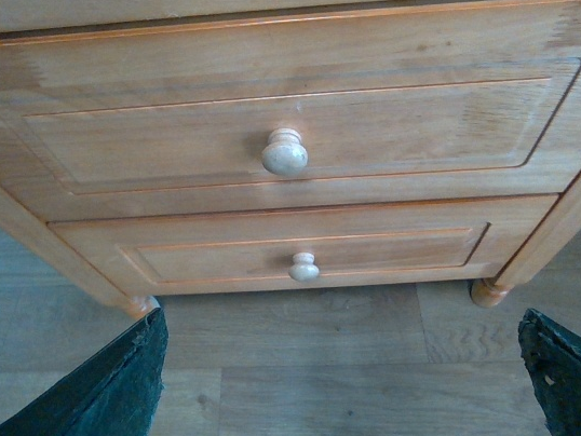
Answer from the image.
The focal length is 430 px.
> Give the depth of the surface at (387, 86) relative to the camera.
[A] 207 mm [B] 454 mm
A
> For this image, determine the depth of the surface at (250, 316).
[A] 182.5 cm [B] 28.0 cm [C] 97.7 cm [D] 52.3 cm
D
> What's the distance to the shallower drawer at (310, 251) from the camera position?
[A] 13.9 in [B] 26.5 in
A
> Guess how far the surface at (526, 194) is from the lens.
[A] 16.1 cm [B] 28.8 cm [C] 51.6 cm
B
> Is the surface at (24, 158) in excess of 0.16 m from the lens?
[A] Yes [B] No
A
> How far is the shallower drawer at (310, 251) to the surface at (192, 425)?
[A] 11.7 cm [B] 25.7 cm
B
